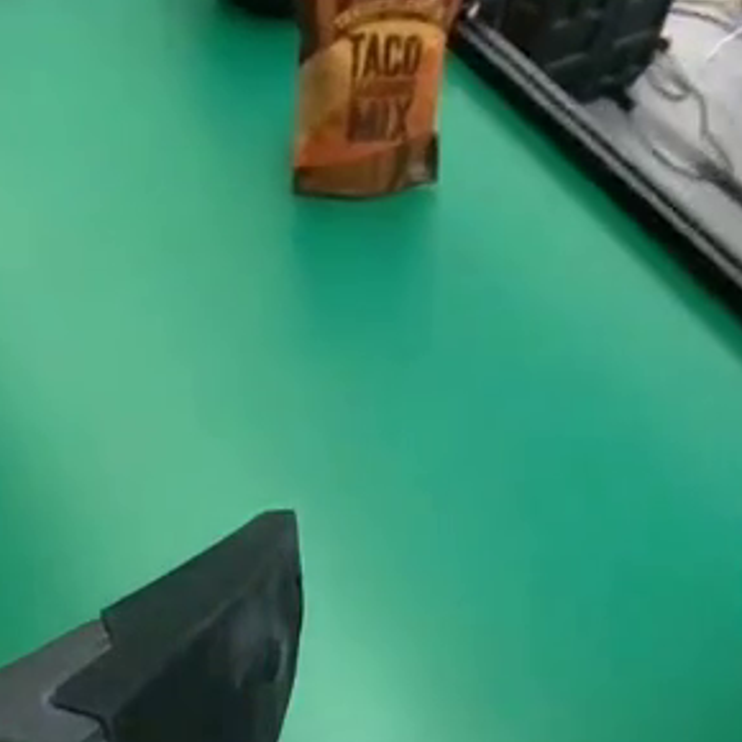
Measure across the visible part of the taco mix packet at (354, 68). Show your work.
Physical size ~ 6.5 cm
Edge pixels: (300, 67), (440, 71)
Apparent size = sqrt((440 - 300)**2 + (71 - 67)**2) = 140 px
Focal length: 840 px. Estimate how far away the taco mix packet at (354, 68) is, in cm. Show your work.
Distance from the camera = focal length * physical size / apparent size = 840 * 6.5 / 140 = 39.0 cm
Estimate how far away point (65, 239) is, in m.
0.381
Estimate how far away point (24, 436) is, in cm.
31.8
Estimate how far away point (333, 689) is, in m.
0.287
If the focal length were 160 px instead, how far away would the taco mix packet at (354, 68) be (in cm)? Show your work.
Distance from the camera = focal length * physical size / apparent size = 160 * 6.5 / 140 = 7.4 cm
